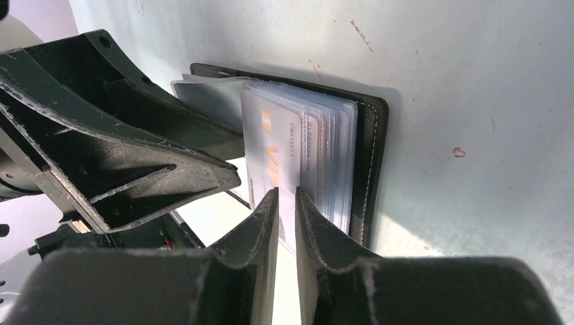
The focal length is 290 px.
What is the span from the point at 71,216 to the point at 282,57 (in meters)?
0.15

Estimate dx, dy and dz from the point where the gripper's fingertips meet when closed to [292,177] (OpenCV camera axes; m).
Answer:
(0.003, -0.009, 0.002)

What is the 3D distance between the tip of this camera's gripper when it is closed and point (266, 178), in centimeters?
3.1

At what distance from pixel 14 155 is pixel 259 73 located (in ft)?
0.43

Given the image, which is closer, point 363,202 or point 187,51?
point 363,202

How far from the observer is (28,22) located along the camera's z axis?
0.46m

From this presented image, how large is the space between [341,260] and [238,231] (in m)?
0.04

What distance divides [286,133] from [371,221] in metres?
0.06

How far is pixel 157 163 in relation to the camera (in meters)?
0.16

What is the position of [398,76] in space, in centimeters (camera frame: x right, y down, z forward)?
(4.1, -3.3, 11.1)

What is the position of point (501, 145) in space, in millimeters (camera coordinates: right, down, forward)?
(69, -5, 93)

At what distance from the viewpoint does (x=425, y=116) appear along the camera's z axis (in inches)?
4.27

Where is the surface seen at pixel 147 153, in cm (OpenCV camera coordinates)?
(-7.5, -0.5, 15.3)

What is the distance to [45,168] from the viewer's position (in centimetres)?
14.9

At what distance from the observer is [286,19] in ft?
0.46

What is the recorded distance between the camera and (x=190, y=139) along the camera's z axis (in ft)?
0.62

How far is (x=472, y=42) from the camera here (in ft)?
0.29

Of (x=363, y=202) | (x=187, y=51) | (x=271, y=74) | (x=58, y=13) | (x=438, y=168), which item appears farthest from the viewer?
(x=58, y=13)

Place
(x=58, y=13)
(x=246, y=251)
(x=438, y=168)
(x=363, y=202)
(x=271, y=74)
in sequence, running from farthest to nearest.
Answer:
1. (x=58, y=13)
2. (x=271, y=74)
3. (x=363, y=202)
4. (x=438, y=168)
5. (x=246, y=251)

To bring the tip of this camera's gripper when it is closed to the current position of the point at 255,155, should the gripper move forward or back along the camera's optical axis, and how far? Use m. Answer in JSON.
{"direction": "forward", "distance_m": 0.029}

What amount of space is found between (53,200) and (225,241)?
5.49 inches

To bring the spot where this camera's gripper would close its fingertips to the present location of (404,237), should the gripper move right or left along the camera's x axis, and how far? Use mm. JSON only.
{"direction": "right", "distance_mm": 55}

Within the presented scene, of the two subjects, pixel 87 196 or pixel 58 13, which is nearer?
pixel 87 196

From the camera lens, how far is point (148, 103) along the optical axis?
0.18 m

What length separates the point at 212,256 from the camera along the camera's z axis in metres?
0.04

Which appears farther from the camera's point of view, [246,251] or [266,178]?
[266,178]
